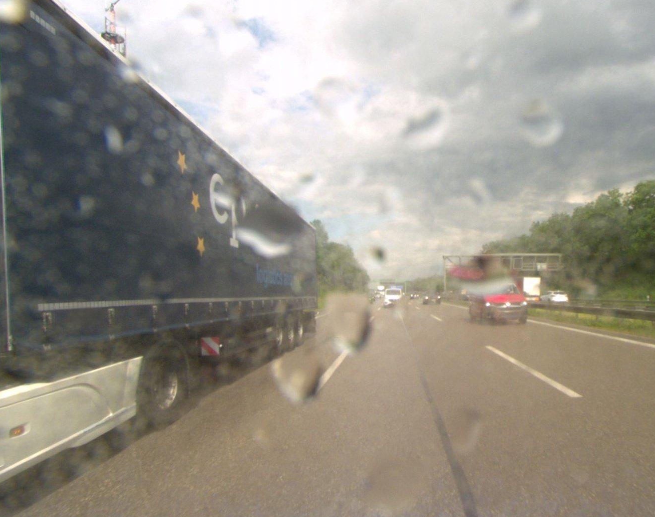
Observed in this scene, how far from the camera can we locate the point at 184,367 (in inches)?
292

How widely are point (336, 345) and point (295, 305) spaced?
217 cm

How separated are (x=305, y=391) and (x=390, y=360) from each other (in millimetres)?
3385

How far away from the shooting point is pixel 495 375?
8.08 meters

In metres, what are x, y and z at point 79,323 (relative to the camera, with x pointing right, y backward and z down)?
(-2.10, -4.25, 0.58)

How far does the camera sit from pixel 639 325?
45.8 ft

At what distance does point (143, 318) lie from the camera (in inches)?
206

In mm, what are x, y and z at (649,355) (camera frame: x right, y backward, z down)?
(7420, -9319, 2206)

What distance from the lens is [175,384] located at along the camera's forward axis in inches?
229

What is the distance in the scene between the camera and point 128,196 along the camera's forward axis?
5113 mm

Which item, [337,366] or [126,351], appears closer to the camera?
[126,351]

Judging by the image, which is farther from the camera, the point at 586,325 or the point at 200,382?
the point at 586,325

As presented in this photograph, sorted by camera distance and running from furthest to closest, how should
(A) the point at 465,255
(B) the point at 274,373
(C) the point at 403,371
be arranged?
(A) the point at 465,255 > (B) the point at 274,373 > (C) the point at 403,371

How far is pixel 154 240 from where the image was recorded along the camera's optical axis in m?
5.45

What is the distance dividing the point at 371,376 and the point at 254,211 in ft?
13.2

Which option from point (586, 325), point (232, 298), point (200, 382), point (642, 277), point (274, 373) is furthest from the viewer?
point (642, 277)

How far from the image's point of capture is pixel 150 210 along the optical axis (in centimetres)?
556

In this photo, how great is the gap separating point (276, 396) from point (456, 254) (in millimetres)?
72710

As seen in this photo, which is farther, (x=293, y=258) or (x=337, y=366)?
(x=293, y=258)

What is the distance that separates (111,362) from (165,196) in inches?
80.1

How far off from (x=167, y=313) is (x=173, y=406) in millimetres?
1183

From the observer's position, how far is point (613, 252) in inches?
2507

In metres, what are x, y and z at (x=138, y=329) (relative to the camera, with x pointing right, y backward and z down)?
(-1.91, -5.02, 0.76)
